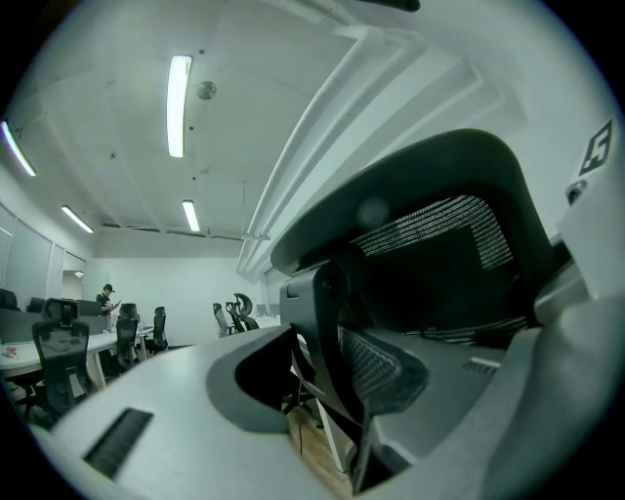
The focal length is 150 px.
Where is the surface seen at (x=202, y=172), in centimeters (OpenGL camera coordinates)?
(-186.5, 130.8, -198.5)

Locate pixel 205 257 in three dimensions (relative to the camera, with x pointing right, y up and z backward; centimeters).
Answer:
(-304.1, -22.3, -364.3)

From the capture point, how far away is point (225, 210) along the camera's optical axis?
10.050 feet

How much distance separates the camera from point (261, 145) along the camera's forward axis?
1.792 meters

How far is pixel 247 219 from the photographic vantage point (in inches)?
138.87

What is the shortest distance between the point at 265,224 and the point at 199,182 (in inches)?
68.75

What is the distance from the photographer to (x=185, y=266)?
323.6 cm

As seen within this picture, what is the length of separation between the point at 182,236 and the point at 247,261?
2.415 metres

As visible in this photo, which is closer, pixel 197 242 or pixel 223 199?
pixel 223 199

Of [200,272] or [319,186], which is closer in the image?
[319,186]

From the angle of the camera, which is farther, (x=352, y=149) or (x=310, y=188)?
(x=310, y=188)

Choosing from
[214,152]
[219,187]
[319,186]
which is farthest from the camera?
[219,187]

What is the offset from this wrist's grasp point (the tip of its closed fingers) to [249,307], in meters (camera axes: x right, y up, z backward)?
(-0.441, -0.341, -0.815)

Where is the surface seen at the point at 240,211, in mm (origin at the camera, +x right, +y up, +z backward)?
(-1689, 893, -3195)

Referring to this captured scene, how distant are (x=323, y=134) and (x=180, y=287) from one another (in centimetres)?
445.2

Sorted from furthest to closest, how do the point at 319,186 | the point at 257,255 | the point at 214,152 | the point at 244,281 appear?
the point at 244,281 → the point at 257,255 → the point at 214,152 → the point at 319,186

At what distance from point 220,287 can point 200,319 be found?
0.989m

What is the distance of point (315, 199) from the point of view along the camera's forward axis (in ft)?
4.582

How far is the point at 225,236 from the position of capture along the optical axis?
4.143 m

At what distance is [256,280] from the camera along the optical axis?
4.014 m

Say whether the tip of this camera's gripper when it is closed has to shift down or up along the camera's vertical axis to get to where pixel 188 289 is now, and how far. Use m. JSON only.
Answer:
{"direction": "down", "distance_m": 0.987}

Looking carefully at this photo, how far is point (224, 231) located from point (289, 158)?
12.911 ft

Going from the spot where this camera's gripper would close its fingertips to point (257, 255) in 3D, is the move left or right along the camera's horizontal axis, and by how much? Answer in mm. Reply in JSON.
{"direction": "left", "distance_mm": 1202}

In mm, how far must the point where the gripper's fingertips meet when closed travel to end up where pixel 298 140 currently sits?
989

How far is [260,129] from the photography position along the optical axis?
1.555m

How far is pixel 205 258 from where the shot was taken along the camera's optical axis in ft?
11.916

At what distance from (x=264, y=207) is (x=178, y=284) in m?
3.626
